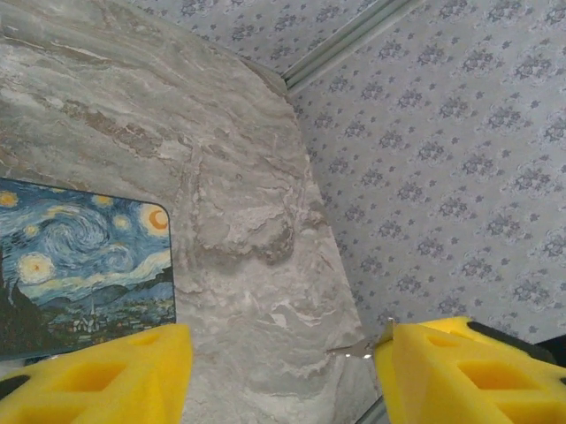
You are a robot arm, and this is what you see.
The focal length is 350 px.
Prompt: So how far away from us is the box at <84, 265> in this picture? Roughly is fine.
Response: 28 centimetres

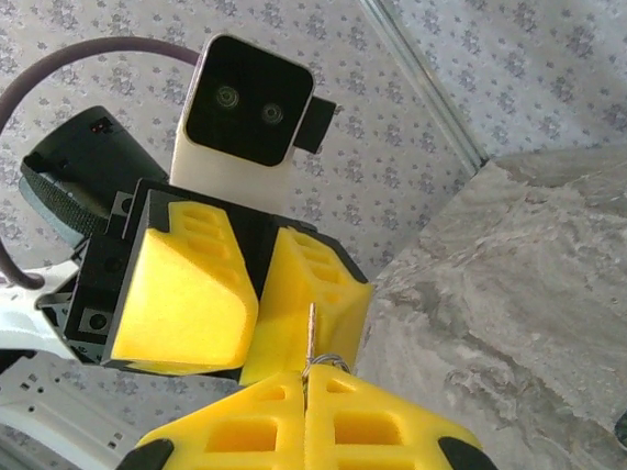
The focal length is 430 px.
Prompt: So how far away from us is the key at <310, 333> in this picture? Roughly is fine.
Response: 10 centimetres

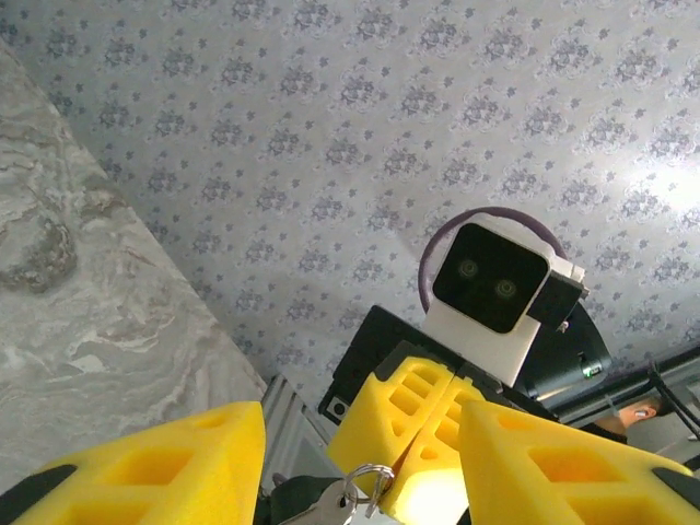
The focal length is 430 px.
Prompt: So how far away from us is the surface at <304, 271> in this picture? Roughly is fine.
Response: 69 centimetres

